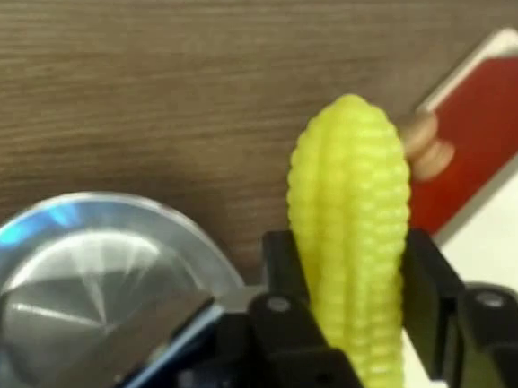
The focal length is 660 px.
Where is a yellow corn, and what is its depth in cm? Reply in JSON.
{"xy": [347, 196], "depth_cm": 15.7}
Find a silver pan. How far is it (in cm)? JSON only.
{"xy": [100, 253], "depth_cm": 31.8}
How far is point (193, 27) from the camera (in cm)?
30.2
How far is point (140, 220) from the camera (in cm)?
31.1
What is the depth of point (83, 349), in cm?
32.9
